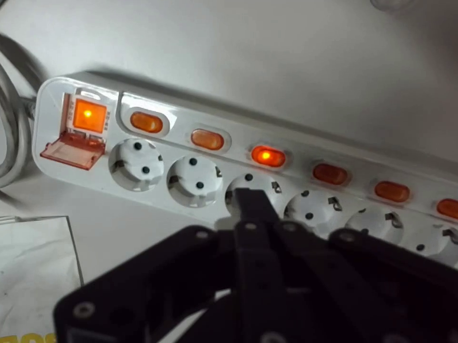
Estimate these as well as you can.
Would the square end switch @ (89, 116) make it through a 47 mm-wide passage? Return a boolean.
true

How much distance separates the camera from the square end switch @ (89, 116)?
roughly 9.4 in

